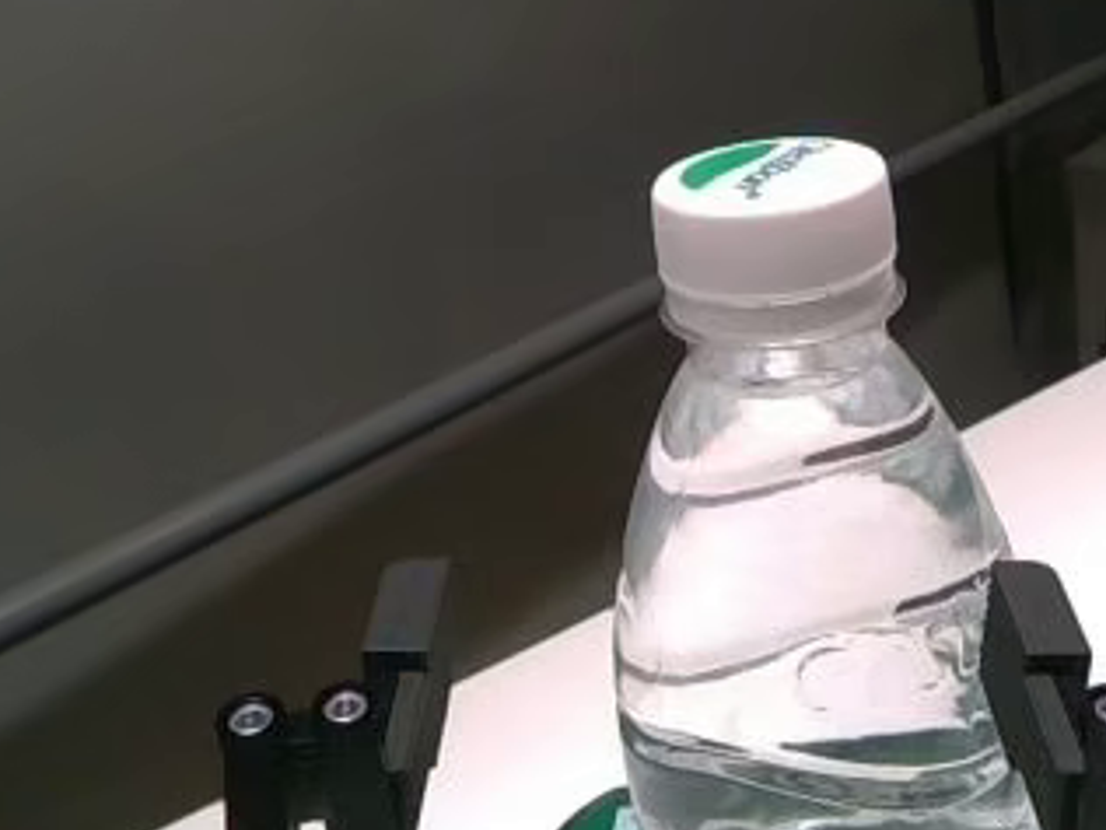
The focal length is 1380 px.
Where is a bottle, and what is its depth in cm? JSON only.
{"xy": [817, 537], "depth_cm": 18.7}
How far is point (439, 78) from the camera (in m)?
0.968
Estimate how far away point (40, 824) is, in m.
0.872
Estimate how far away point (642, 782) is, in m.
0.206
